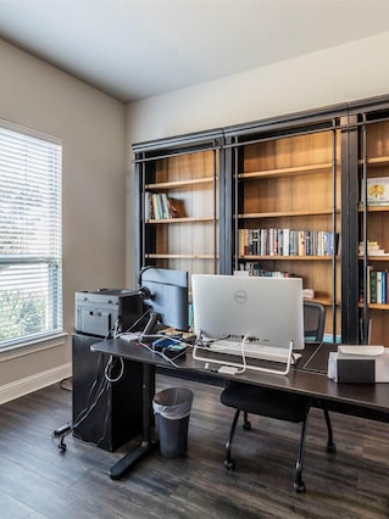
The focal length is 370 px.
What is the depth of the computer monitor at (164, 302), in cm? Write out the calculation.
Edges: (168, 268), (168, 327)
Real size ~ 32.8 cm
Size in the image = 327 - 268 = 59 px
Depth = focal length * real size / size in the image = 370 * 32.8 / 59 = 205.7 cm
